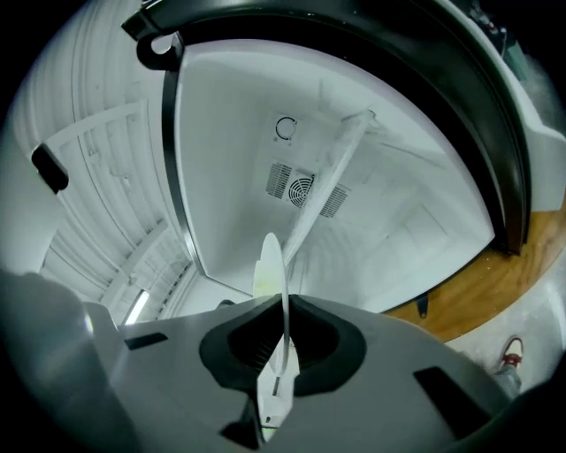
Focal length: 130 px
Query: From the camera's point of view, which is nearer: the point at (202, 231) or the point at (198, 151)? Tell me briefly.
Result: Should be the point at (198, 151).
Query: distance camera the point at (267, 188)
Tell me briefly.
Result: 35.1 cm, roughly.
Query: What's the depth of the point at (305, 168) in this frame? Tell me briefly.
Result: 29.7 cm.
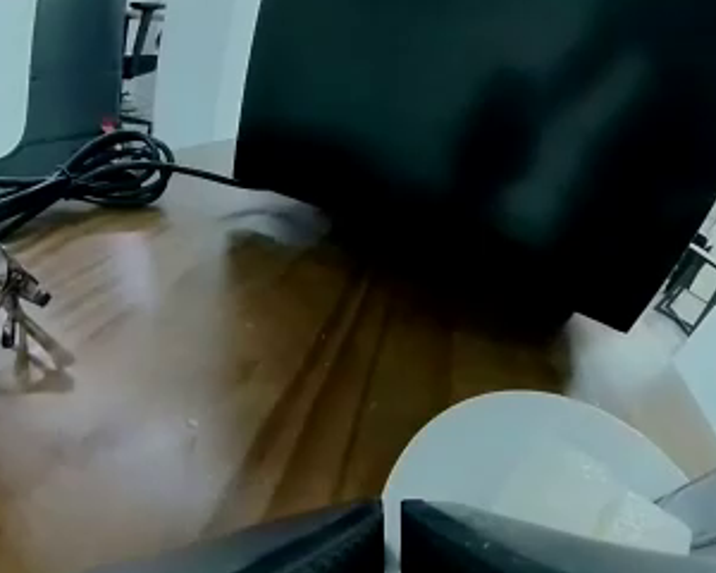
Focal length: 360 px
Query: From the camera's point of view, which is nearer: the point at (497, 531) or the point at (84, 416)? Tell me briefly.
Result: Should be the point at (497, 531).
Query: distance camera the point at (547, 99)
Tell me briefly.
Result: 21.5 cm, roughly.
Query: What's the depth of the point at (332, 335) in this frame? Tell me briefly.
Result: 21.3 cm.
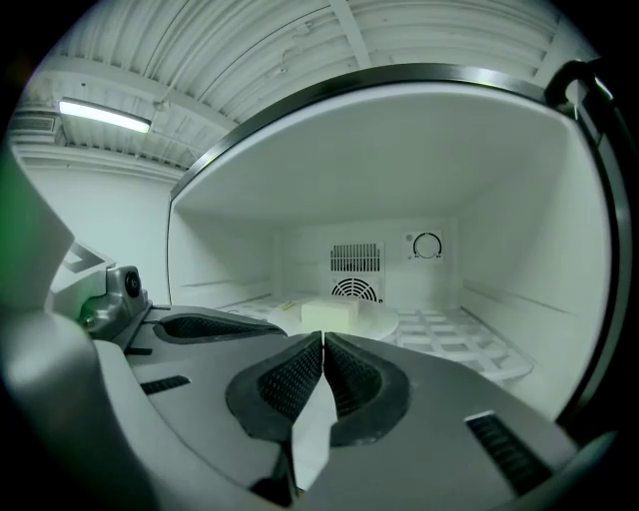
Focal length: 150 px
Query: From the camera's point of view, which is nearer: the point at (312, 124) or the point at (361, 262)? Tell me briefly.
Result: Should be the point at (312, 124).
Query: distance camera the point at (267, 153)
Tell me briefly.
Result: 9.1 cm, roughly.
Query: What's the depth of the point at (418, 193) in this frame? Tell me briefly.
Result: 14.5 cm.
